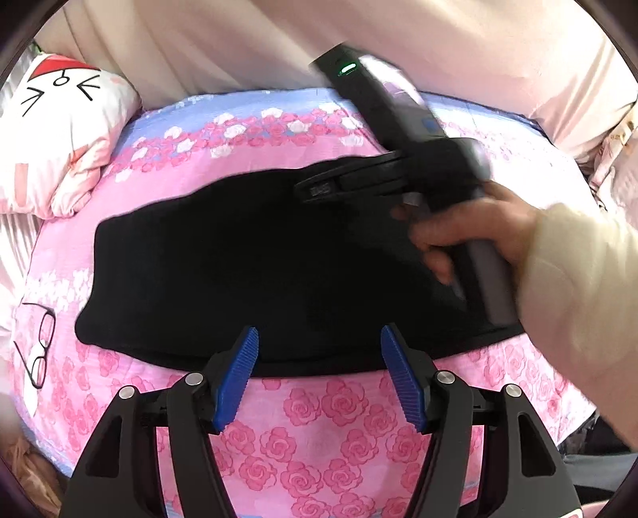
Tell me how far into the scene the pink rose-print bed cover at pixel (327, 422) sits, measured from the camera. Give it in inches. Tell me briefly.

The depth is 6.7 in.

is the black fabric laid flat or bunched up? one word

Flat

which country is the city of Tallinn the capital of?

Tallinn is the capital of Estonia.

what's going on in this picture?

A hand holds a dark handheld device over black fabric laid on a floral cover, with a gripper's blue-padded fingers in the foreground.

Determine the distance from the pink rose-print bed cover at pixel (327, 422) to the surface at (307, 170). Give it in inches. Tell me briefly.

They're about 9.9 in apart.

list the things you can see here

A piece of black fabric, a rose-print cover, a pair of glasses, a pillow with a cartoon face, a hand holding a dark device, and two gripper fingers with blue pads.

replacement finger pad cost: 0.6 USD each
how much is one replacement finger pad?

One replacement finger pad costs 0.6 USD.

